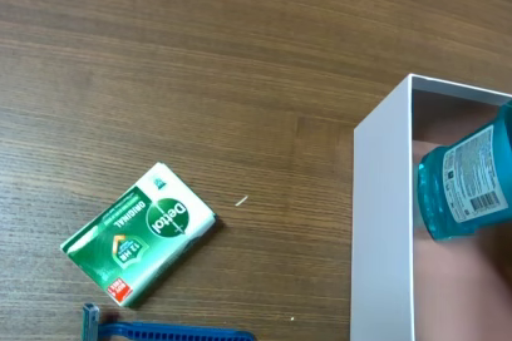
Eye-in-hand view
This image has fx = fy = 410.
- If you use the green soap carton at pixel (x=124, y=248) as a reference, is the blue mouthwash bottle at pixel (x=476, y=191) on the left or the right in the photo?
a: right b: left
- a: right
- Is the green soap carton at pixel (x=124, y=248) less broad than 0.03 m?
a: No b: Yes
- a: No
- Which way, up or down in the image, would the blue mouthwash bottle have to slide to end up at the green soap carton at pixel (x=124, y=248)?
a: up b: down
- b: down
